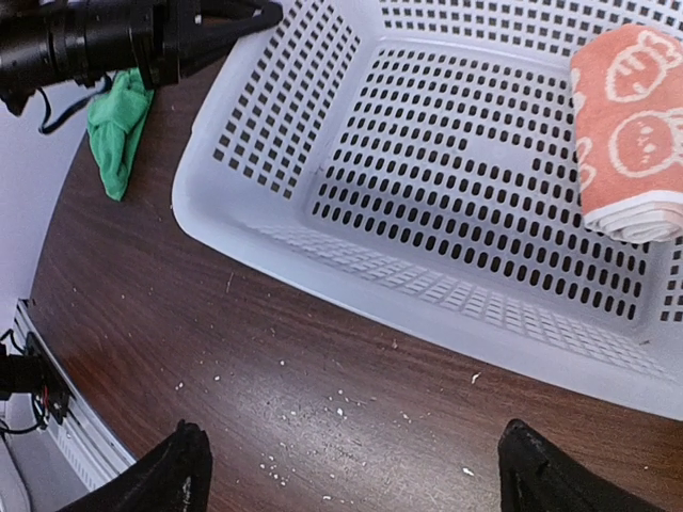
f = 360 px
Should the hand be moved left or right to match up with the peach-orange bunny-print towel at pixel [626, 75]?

Right.

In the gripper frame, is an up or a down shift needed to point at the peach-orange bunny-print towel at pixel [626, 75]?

Up.

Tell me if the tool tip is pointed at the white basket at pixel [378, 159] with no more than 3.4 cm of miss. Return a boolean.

False

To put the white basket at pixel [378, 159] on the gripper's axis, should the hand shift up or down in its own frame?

Up.

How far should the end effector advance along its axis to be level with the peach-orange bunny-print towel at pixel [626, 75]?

13.1 cm.

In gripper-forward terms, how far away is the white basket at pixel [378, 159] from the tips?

22.6 cm.

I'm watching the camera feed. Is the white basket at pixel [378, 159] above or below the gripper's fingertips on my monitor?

Above.

